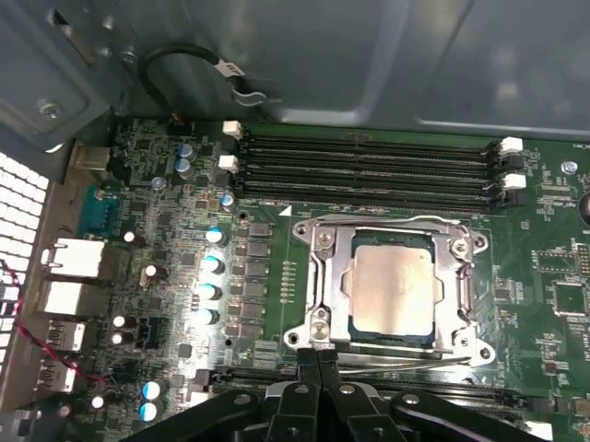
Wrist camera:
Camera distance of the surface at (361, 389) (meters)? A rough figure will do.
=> 0.11 meters
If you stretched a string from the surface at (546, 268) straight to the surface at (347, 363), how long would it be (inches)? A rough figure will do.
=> 5 inches
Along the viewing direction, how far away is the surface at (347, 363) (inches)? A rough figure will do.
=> 7 inches
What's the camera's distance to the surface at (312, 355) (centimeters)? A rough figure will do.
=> 15 centimeters
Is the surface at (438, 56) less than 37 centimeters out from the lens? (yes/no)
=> Yes
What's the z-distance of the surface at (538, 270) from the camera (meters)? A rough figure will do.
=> 0.19 meters
